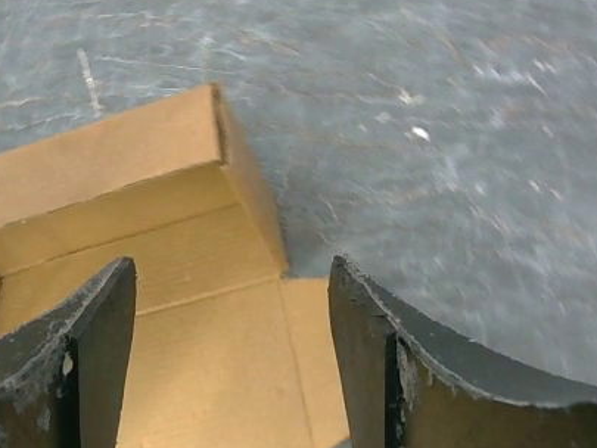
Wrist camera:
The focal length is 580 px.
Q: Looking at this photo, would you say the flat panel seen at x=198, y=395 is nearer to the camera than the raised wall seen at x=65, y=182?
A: No.
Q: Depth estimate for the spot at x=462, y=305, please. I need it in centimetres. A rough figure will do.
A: 28 cm.
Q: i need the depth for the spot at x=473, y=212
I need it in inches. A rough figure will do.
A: 12 in.
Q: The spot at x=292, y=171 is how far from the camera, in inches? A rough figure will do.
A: 13 in.
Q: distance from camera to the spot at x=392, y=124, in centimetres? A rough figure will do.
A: 33 cm.
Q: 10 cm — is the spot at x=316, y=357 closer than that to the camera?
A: No.
